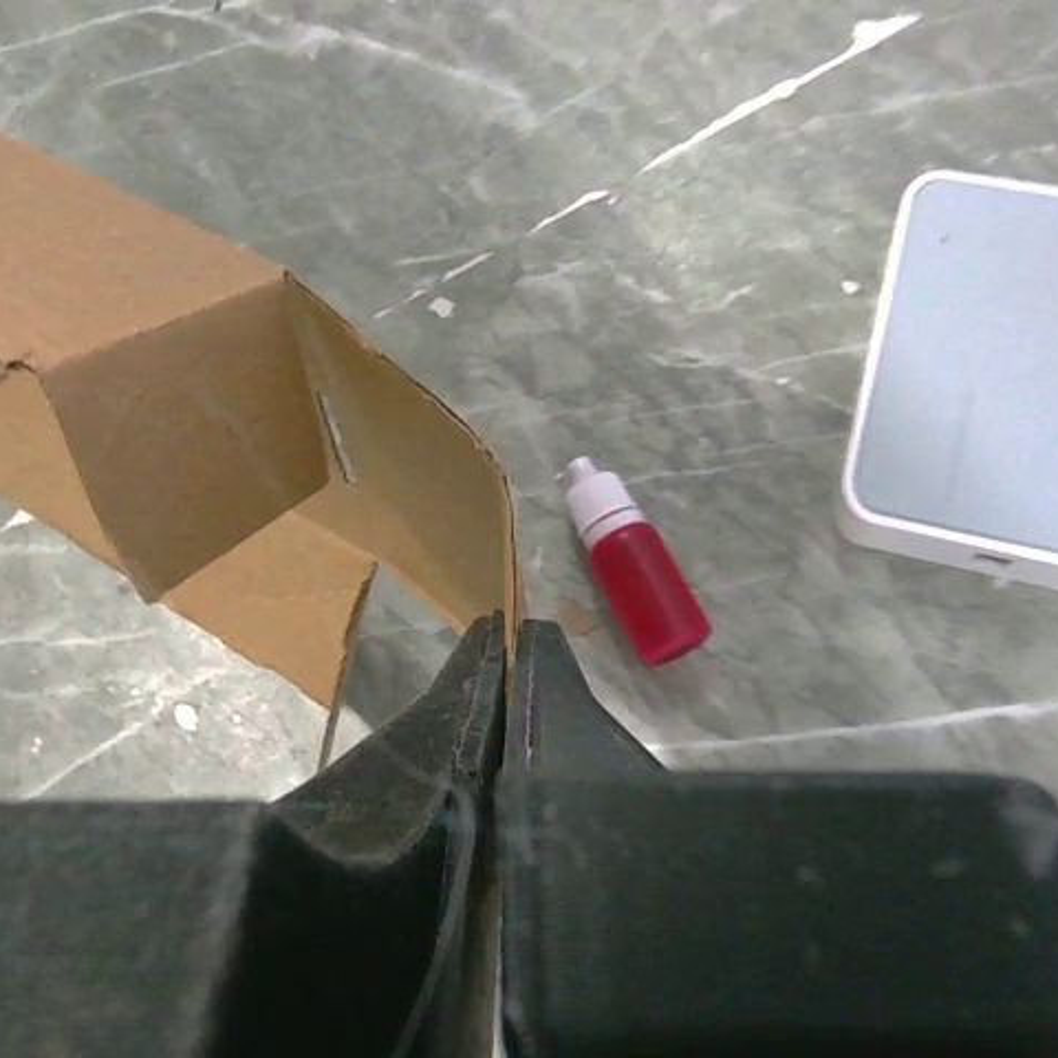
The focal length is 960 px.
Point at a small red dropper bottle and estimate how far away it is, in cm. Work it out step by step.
Location: (660, 616)
Endpoints: (572, 460), (682, 654)
Span in pixels = sqrt((682 - 572)**2 + (654 - 460)**2) = 223 px
True span ~ 6.1 cm
Depth = focal length * true span / span in pixels = 960 * 6.1 / 223 = 26.3 cm
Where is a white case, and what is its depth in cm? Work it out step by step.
Location: (1003, 419)
Endpoints: (981, 572), (1036, 186)
Span in pixels = sqrt((1036 - 981)**2 + (572 - 186)**2) = 390 px
True span ~ 10.6 cm
Depth = focal length * true span / span in pixels = 960 * 10.6 / 390 = 26.1 cm
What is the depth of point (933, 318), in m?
0.25
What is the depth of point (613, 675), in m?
0.26
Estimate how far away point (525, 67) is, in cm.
31.6
